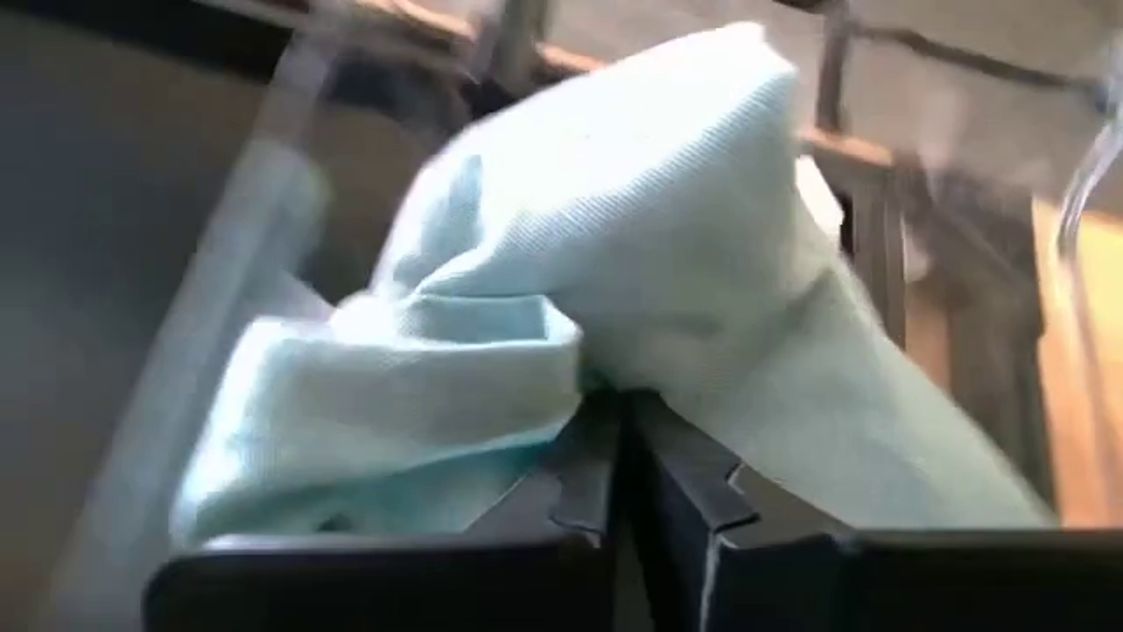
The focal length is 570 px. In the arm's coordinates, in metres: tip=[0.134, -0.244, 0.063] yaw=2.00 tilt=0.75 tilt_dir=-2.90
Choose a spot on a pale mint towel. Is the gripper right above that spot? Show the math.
Pale mint towel: pixel (579, 359)
Going straight down, the gripper lands at: (566, 461)
Offset right in the picture ≈ -0.012 m, ignoring height (the point only appears right of the landing spot because of the viewpoint)
Offset up in the picture ≈ 0.007 m
Picture right, in the arm's axes = (cos(yaw), sin(yaw)) = (cos(2.00), sin(2.00)) = (-0.416, 0.909)
Picture up, in the arm's axes = (-sin(yaw), cos(yaw)) = (-0.909, -0.416)
Move = offset right * picture right + offset up * picture up = -0.012 * (-0.416, 0.909) + 0.007 * (-0.909, -0.416) = (-0.001, -0.014) m
Target = tip + move = (0.134, -0.244) + (-0.001, -0.014) = (0.133, -0.258) m
Distance to move = sqrt((-0.001)^2 + (-0.014)^2) = 0.014 m
Lined up (within 0.02 m)? 0.014 < 0.02, so yes
